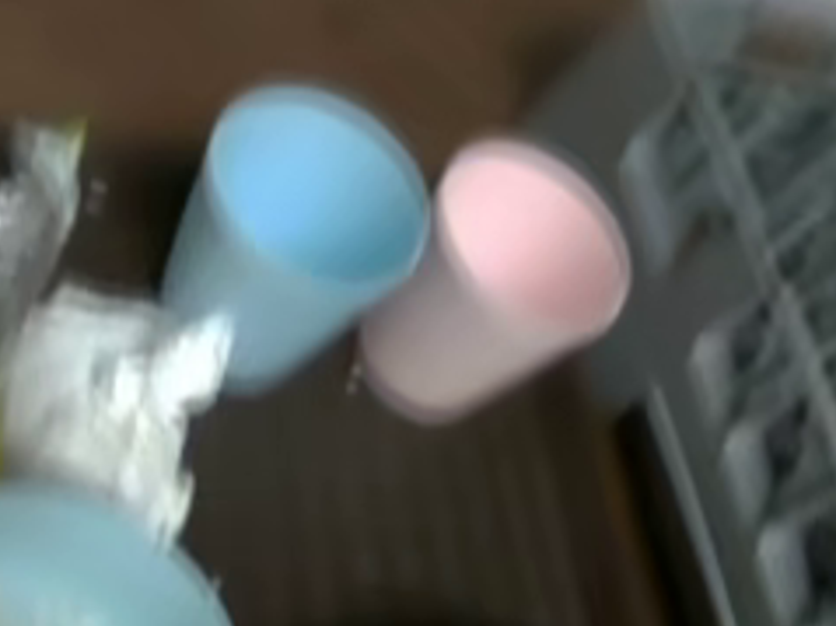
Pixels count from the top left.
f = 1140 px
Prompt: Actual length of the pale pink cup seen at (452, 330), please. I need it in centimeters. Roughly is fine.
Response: 11

